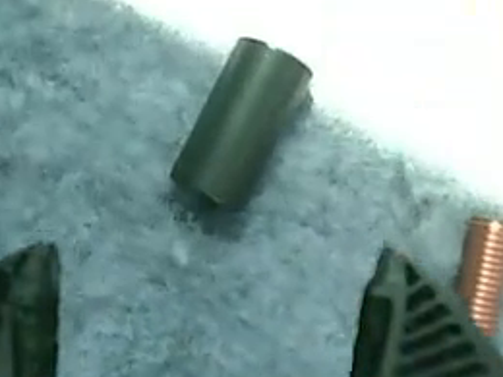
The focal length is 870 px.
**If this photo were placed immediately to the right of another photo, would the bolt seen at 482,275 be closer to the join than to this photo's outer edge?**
No.

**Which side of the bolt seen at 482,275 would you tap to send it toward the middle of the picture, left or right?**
Right.

